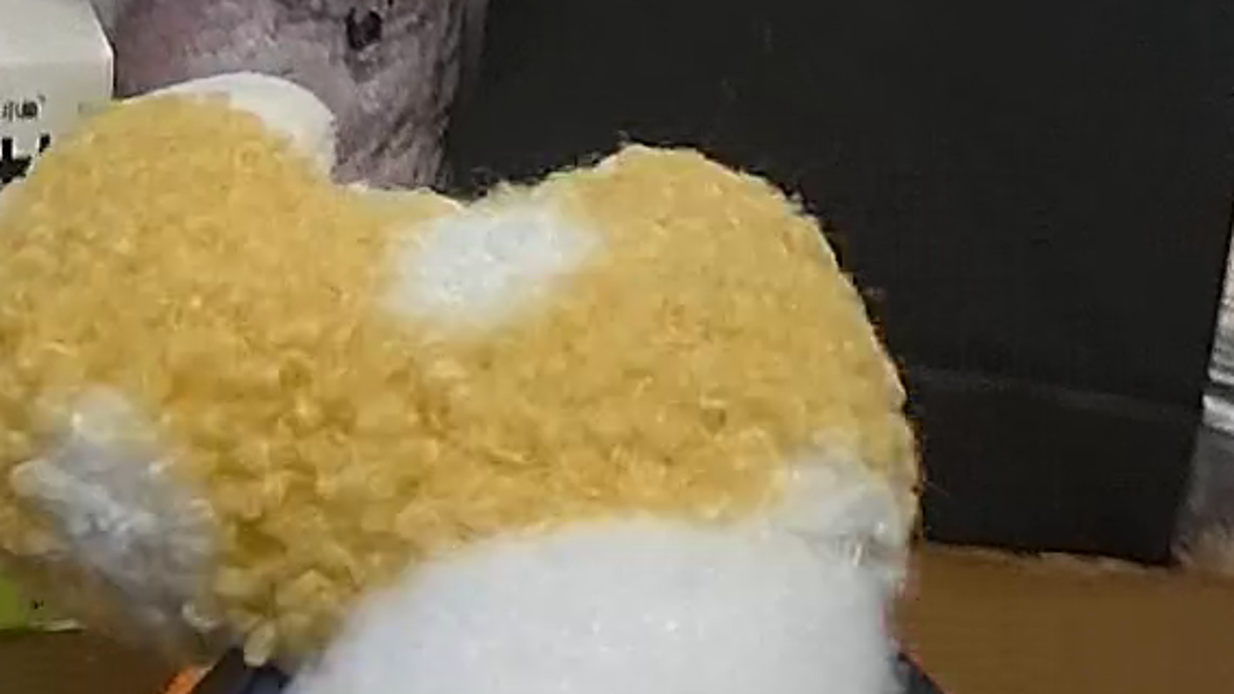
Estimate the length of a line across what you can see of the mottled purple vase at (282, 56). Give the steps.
Real size ≈ 11.5 cm
Edges: (115, 52), (461, 62)
Size in the image = √((461 - 115)² + (62 - 52)²) = 346 px
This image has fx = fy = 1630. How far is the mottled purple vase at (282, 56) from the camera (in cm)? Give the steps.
Distance from the camera = focal length · real size / size in the image = 1630 · 11.5 / 346 = 54.2 cm
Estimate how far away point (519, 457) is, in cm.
13.0
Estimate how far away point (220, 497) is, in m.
0.133
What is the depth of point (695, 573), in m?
0.123
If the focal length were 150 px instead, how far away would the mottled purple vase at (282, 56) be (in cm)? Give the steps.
Distance from the camera = focal length · real size / size in the image = 150 · 11.5 / 346 = 5.0 cm
